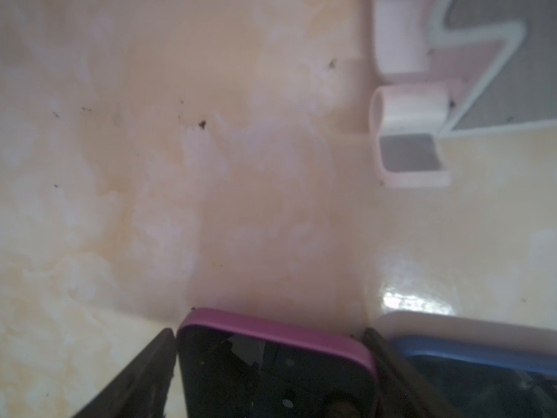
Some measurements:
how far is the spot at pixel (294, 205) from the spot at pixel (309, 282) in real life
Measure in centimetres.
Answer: 2.7 centimetres
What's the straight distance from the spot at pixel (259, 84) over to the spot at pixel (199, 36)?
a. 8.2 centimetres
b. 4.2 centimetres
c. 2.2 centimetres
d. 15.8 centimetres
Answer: c
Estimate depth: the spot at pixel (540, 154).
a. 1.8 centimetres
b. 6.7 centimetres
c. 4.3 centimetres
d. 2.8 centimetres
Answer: b
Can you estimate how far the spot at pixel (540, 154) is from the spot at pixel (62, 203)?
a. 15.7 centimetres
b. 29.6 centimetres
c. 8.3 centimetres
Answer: a
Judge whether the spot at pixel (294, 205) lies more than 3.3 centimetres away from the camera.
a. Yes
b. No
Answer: a
